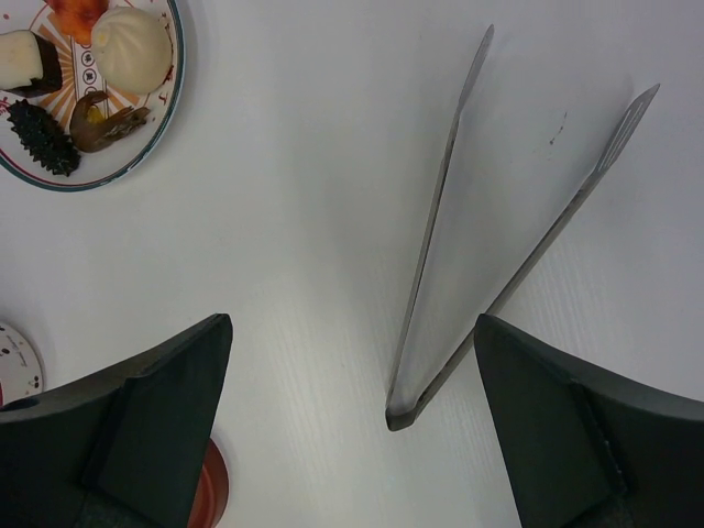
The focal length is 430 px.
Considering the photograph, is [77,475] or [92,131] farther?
[92,131]

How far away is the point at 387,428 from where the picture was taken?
32.0 centimetres

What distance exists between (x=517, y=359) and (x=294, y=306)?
0.23 meters

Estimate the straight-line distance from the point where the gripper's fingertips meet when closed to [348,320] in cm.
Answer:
17.3

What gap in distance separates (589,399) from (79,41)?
0.41 m

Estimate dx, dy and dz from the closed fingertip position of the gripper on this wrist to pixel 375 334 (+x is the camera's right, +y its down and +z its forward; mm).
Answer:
(16, 29, 169)

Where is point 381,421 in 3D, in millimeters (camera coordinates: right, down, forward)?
(18, 114, 321)

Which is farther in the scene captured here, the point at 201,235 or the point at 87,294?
the point at 87,294

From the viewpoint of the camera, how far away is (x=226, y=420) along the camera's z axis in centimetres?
34.4

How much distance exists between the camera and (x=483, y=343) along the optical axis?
143 mm

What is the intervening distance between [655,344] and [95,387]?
0.32 metres

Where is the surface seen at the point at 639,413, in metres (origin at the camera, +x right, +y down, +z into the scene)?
(0.044, 0.022, 0.066)

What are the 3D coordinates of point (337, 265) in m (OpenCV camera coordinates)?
(-0.014, -0.002, 0.320)

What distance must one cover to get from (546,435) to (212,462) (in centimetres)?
31.0

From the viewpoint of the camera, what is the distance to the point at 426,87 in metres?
0.30

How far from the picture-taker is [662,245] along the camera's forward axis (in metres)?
0.28

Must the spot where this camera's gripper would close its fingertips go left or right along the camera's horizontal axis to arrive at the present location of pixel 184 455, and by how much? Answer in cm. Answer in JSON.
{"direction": "left", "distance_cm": 4.3}

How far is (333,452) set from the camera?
0.33 metres

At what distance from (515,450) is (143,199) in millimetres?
333

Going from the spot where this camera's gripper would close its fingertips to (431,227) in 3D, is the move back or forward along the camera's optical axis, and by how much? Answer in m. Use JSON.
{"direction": "forward", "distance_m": 0.156}

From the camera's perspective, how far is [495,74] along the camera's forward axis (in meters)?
0.29

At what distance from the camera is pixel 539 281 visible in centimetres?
29.4

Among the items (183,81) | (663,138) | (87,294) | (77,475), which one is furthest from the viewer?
(87,294)

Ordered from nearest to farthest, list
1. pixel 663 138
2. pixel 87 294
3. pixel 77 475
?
pixel 77 475 → pixel 663 138 → pixel 87 294

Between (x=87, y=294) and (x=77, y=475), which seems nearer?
(x=77, y=475)

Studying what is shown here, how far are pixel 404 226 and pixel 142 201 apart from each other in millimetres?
212

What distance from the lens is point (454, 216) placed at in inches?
11.89
